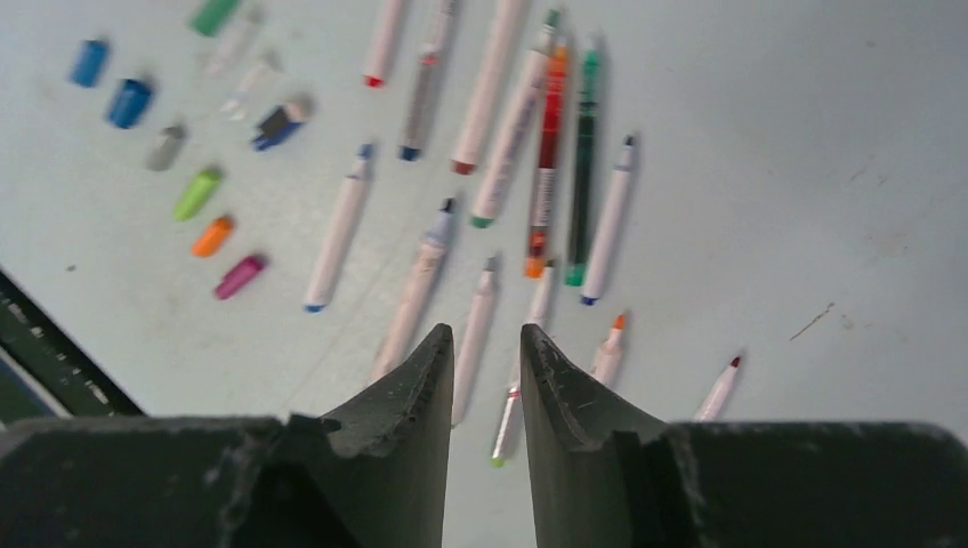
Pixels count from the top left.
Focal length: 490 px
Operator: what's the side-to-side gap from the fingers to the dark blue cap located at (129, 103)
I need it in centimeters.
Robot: Left by 23.0 cm
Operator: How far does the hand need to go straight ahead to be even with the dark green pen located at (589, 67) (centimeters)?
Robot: 14.5 cm
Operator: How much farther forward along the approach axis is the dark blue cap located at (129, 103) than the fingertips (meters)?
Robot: 0.202 m
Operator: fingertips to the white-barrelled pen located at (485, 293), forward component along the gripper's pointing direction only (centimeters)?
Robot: 8.6 cm
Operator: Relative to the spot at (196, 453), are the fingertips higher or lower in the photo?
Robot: Higher
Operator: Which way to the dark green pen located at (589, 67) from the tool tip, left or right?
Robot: Right
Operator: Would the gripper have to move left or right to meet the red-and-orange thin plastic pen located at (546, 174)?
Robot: Right
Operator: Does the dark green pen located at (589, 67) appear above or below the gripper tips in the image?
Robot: Above
